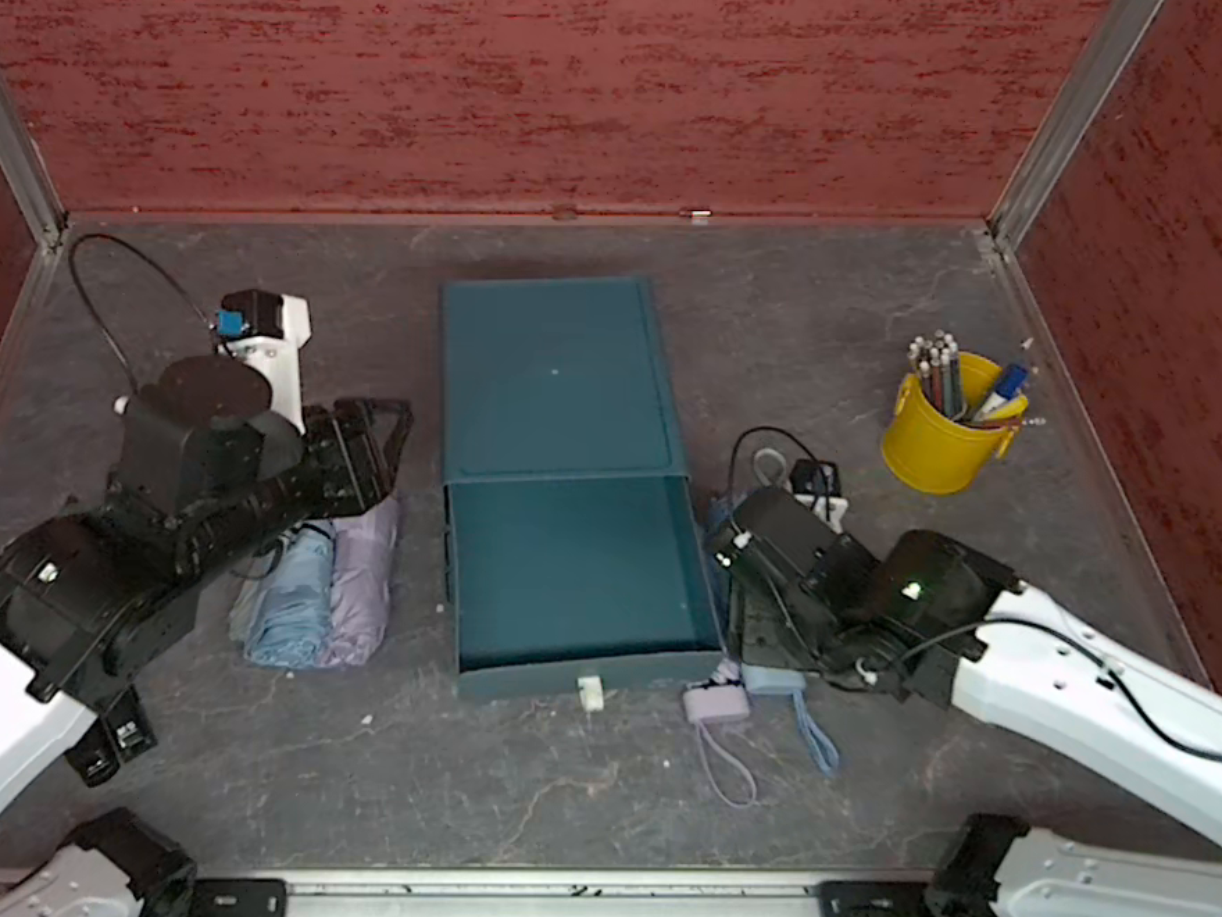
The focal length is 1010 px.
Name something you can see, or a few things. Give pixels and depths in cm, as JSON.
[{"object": "yellow pen cup", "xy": [938, 452], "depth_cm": 95.1}, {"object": "pens in cup", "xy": [936, 356], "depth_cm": 89.4}]
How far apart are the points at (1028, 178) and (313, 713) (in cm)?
99.4
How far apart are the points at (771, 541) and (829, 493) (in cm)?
13.4
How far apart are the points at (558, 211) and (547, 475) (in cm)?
56.7
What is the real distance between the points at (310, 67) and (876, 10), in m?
0.602
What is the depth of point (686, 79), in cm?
111.3
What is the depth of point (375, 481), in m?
0.617
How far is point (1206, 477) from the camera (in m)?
0.936
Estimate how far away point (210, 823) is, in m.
0.808
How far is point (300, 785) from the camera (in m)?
0.827
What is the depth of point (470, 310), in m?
0.858
